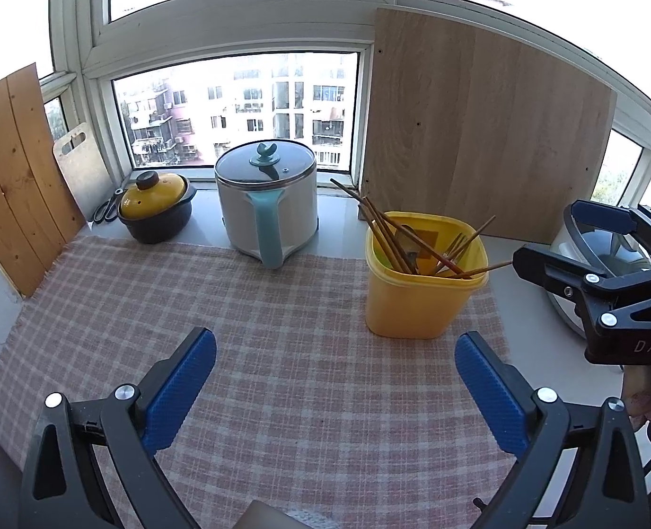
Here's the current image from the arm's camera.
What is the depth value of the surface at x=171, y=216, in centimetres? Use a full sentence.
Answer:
In camera coordinates, the surface at x=171, y=216 has a depth of 49.3 cm.
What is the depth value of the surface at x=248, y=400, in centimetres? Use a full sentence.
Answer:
In camera coordinates, the surface at x=248, y=400 has a depth of 32.7 cm.
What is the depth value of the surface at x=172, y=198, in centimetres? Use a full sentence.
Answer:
In camera coordinates, the surface at x=172, y=198 has a depth of 48.8 cm.
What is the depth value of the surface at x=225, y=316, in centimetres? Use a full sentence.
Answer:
In camera coordinates, the surface at x=225, y=316 has a depth of 41.2 cm.
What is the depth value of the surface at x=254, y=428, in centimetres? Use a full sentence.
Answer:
In camera coordinates, the surface at x=254, y=428 has a depth of 30.2 cm.
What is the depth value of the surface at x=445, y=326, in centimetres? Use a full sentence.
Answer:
In camera coordinates, the surface at x=445, y=326 has a depth of 36.6 cm.
